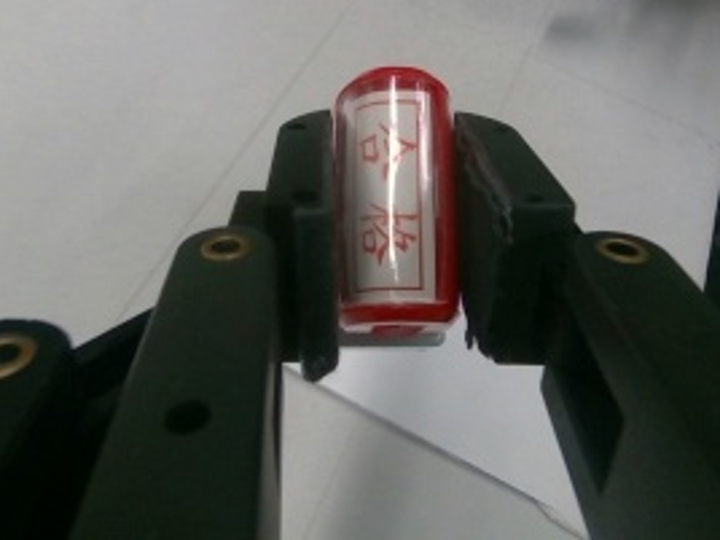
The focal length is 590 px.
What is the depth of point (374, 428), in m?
0.201
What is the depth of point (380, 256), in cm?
10.0
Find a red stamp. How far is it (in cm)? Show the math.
Position in the image: (396, 202)
Opposite edges: (389, 68), (400, 339)
Size in the image = √((400 - 389)² + (339 - 68)²) = 271 px
Real size ≈ 4.9 cm
Distance = focal length × real size / size in the image = 590 × 4.9 / 271 = 10.7 cm
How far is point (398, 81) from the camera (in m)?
0.106
